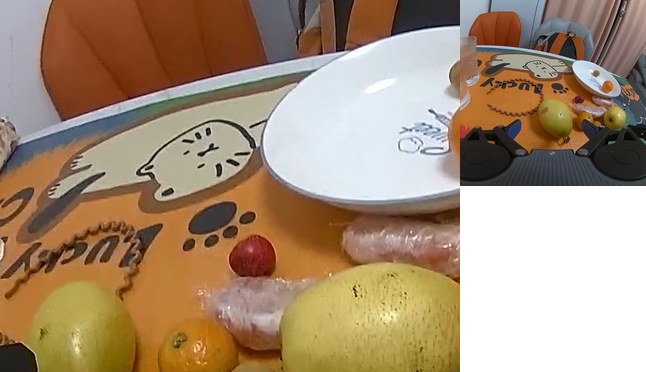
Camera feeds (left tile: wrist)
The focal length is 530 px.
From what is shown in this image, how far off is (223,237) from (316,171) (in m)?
0.076

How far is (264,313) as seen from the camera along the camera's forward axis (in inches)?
9.62

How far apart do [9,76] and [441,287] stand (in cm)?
107.5

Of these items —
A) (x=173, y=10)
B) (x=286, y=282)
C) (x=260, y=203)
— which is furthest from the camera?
(x=173, y=10)

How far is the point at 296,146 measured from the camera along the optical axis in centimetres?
34.3

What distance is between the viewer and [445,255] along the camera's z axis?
0.751 ft

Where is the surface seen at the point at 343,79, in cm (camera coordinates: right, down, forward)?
(8.3, -8.1, 38.6)

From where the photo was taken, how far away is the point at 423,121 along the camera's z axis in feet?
1.125

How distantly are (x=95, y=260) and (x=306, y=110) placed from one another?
0.194m

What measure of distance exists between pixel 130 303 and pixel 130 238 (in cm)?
7.0

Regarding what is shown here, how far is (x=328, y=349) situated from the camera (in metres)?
0.176

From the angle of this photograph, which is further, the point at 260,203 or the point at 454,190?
the point at 260,203

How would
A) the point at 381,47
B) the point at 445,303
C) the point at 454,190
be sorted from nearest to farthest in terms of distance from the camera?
the point at 445,303 < the point at 454,190 < the point at 381,47

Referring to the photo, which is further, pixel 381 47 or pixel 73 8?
pixel 73 8

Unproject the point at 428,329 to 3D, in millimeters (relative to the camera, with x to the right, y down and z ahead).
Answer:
(68, 50, 169)

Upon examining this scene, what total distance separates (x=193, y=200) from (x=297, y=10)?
528mm

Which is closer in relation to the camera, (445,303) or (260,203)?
(445,303)

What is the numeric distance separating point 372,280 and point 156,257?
0.208 meters

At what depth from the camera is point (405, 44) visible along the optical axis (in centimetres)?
38.2

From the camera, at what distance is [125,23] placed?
1.137 metres

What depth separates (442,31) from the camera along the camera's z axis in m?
0.370

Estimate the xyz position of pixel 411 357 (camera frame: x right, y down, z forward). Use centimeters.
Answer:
(6.1, 5.9, 16.7)

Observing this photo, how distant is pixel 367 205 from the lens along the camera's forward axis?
25.4cm
